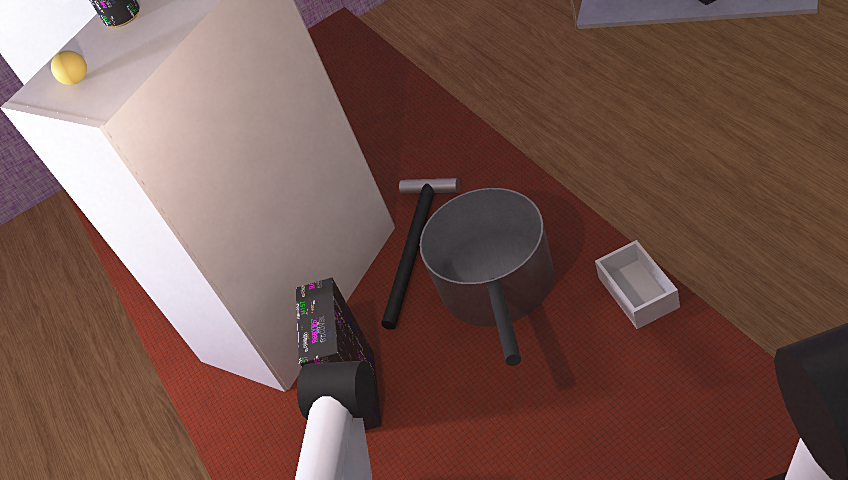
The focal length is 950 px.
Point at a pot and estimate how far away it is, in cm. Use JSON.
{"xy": [487, 251], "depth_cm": 162.4}
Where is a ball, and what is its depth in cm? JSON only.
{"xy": [69, 67], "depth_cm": 118.0}
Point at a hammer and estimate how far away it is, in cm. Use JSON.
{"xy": [413, 239], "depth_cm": 166.3}
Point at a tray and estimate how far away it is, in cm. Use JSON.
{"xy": [637, 284], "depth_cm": 149.5}
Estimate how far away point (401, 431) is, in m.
1.440
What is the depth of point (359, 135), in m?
1.930
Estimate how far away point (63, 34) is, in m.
1.526
